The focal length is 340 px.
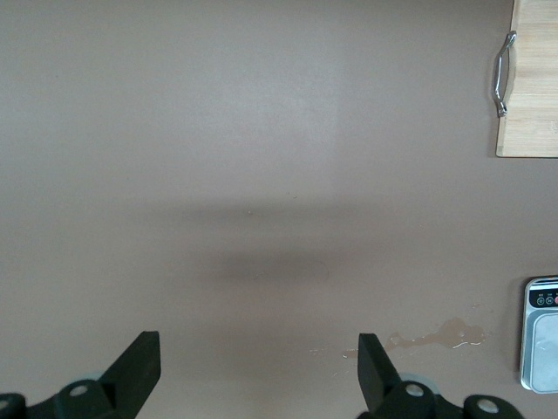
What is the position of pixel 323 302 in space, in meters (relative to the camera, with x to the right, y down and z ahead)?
(0.070, 0.148, 0.560)

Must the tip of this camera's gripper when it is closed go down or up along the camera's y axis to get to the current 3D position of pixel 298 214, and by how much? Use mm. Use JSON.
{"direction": "up", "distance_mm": 61}

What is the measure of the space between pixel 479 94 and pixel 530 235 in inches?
9.61

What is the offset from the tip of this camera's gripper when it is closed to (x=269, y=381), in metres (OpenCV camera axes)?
(-0.010, 0.231, 0.422)

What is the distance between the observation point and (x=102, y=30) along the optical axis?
0.474 metres

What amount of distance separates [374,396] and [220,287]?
451 millimetres

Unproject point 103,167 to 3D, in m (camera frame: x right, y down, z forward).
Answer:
(-0.271, -0.070, 0.510)

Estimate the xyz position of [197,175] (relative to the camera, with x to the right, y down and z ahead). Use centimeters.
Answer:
(-12.9, -5.7, 51.6)

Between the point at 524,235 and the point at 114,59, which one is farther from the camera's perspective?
the point at 524,235

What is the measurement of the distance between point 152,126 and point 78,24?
6.58 inches

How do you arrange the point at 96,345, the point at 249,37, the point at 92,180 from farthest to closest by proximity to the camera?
the point at 96,345
the point at 92,180
the point at 249,37

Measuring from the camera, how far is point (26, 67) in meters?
0.481

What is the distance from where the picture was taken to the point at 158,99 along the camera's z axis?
1.619 feet

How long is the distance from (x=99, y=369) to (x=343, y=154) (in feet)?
1.788

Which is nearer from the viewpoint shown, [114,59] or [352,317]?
[114,59]

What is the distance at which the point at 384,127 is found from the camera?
20.01 inches

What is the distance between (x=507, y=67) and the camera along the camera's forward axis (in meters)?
0.492

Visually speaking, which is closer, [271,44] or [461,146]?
[271,44]

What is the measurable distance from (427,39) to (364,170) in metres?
0.207

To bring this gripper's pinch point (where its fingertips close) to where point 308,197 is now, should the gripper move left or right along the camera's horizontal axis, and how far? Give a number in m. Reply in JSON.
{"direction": "right", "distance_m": 0.051}

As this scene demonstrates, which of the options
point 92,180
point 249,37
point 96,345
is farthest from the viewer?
point 96,345

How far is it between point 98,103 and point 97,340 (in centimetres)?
38.3

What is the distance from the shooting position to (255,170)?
0.517 m

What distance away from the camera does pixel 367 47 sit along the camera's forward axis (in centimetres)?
48.6

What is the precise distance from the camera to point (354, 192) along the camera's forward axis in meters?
0.526

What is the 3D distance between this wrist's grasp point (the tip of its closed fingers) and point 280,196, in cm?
37.1

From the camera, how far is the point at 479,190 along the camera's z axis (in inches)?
20.87
